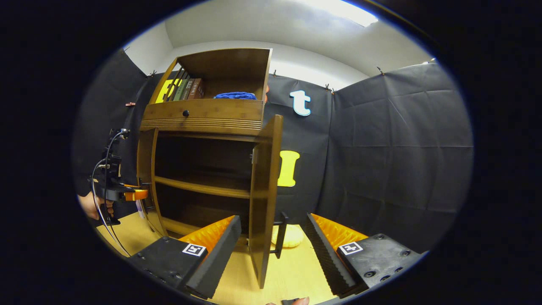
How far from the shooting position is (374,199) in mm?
627

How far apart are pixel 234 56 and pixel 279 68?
2.440 feet

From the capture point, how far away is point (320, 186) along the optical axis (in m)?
1.121

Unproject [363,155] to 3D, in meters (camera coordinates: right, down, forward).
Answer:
(0.641, -0.004, 0.793)

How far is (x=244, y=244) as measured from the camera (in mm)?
493

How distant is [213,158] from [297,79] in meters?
1.147

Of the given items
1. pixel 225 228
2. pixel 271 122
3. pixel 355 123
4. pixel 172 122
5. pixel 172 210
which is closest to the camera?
pixel 225 228

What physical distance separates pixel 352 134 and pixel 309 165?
0.469 meters

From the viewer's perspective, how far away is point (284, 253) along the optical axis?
1.667 ft

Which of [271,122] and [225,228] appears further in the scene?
[271,122]

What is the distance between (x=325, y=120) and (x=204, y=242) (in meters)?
1.305

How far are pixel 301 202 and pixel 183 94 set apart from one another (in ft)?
4.152

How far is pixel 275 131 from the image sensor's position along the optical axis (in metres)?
0.181

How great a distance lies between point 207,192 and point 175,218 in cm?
45.0

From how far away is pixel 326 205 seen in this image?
1.039 meters

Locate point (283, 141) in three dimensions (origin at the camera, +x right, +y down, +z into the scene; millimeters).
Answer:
(91, -130, 1065)

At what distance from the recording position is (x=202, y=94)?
77.7 centimetres

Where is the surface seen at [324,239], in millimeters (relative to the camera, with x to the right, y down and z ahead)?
(43, 78, 85)

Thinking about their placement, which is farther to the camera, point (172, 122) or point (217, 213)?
point (217, 213)

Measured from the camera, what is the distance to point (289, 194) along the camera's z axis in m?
1.061

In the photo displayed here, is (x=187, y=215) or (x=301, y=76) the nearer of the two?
(x=187, y=215)

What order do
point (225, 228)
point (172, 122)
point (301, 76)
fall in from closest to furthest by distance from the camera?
1. point (225, 228)
2. point (172, 122)
3. point (301, 76)

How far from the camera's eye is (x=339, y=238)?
80mm
